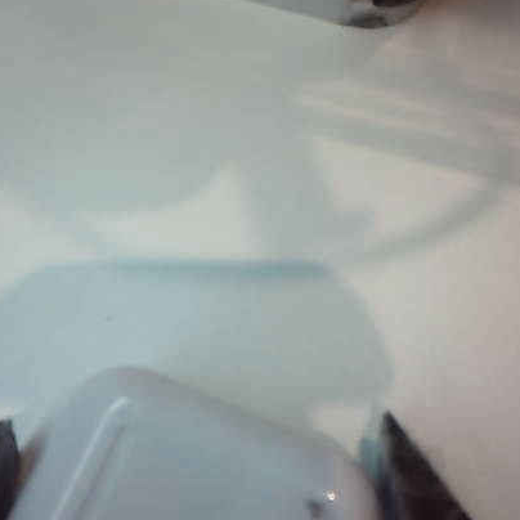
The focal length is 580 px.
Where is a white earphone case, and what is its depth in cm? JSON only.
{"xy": [189, 464], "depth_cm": 8.6}
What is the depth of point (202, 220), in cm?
12.5
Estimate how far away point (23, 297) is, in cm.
11.7
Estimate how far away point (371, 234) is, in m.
0.12
